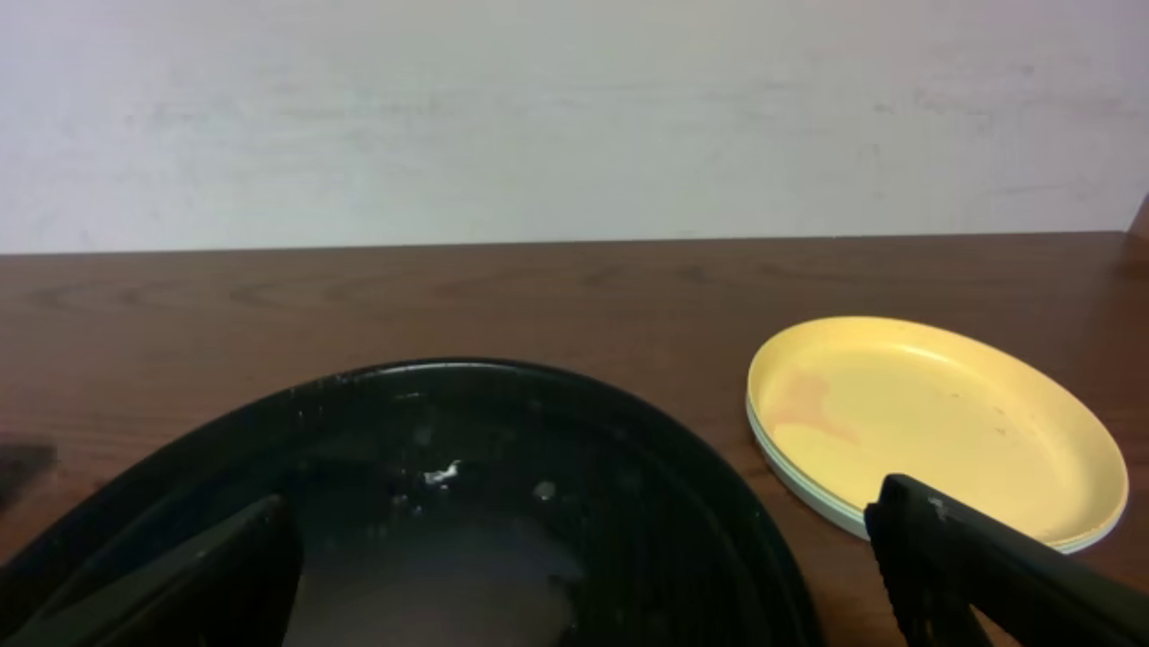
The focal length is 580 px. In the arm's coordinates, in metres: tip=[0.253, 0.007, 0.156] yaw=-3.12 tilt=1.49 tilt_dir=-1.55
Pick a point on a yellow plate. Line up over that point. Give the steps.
Yellow plate: pixel (884, 396)
Where the gripper would land: below the picture
Error right in the picture ≈ 0.192 m
Error up in the picture ≈ 0.230 m
Picture right, in the arm's axes = (cos(yaw), sin(yaw)) = (cos(-3.12), sin(-3.12)) = (-1.000, -0.022)
Picture up, in the arm's axes = (-sin(yaw), cos(yaw)) = (0.022, -1.000)
Move = error right × picture right + error up × picture up = 0.192 × (-1.000, -0.022) + 0.230 × (0.022, -1.000) = (-0.187, -0.234) m
Target = tip + move = (0.253, 0.007) + (-0.187, -0.234) = (0.066, -0.227) m
Distance to move = √((-0.187)² + (-0.234)²) = 0.300 m
Lined up to begin with (within 0.02 m)? 0.300 ≥ 0.02, so no
